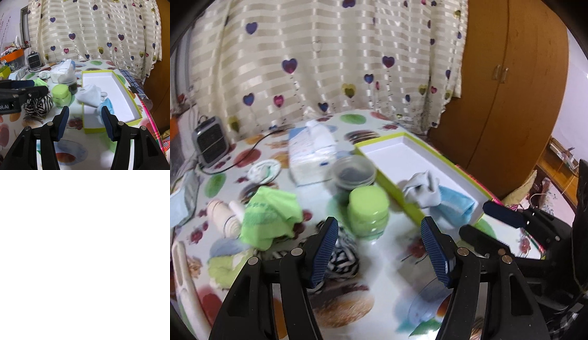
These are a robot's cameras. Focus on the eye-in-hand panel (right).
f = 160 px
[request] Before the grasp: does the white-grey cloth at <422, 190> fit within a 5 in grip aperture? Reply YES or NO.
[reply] YES
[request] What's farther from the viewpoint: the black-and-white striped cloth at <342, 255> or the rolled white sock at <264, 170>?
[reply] The rolled white sock is the farther one.
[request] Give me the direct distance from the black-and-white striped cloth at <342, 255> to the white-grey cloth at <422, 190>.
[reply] I get 13.1 cm.
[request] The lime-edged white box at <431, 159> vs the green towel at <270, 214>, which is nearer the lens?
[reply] Should be the green towel.
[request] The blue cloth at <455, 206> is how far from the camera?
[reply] It's 21.4 cm away.
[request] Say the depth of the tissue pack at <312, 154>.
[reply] About 25.3 cm from the camera.
